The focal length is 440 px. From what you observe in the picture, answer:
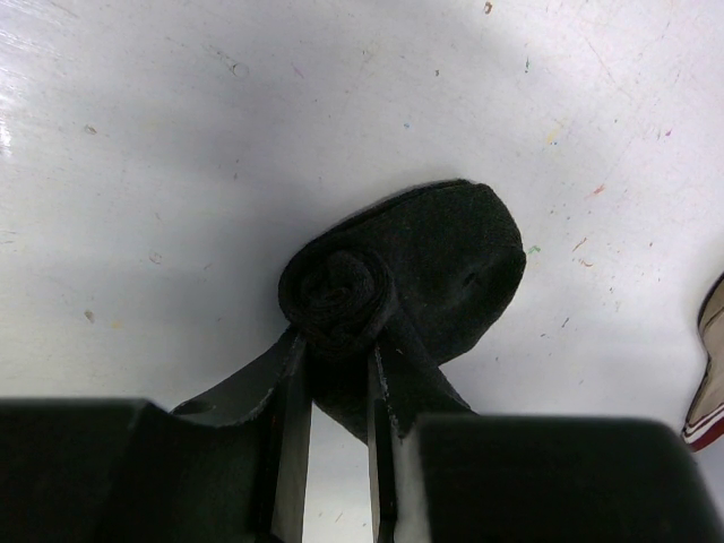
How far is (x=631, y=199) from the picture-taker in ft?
0.686

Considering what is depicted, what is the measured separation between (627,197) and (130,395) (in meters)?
0.223

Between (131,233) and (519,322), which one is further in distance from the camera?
(519,322)

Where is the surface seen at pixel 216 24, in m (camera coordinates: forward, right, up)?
(0.100, -0.033, 0.057)

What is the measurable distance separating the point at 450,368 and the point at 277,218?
12.2cm

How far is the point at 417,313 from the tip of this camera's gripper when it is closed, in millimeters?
29

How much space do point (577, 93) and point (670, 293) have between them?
7.42 inches

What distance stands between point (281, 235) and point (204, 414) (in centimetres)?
7.4

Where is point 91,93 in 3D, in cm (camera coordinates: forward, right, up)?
(9.6, -5.9, 4.0)

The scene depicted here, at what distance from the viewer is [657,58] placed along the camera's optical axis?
16.9cm

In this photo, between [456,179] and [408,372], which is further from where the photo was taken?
[456,179]

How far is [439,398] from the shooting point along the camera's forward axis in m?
0.082

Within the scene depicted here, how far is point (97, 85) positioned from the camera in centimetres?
9.6

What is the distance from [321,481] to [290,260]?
0.419 ft

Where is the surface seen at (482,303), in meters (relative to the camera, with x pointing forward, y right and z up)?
(0.174, 0.048, -0.012)

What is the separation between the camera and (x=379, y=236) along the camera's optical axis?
0.140m

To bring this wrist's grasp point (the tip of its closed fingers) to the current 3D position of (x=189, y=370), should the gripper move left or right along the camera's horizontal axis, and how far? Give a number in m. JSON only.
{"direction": "left", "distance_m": 0.050}

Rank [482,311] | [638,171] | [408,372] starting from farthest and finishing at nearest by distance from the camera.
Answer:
[638,171] > [482,311] > [408,372]

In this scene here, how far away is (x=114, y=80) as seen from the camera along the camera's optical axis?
9.6 cm

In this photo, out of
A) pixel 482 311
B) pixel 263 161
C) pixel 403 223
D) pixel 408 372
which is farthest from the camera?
pixel 482 311

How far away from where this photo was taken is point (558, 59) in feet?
0.485

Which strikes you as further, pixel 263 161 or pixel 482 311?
pixel 482 311

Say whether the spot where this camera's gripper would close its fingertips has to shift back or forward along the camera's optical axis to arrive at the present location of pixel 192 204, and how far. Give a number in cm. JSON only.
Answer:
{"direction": "back", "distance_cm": 3.1}

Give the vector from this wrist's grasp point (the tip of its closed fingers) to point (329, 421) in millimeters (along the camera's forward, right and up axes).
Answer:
(44, -7, -46)

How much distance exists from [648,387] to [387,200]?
0.329 meters

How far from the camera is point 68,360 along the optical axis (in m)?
0.125

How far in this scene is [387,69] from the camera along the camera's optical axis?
0.404 feet
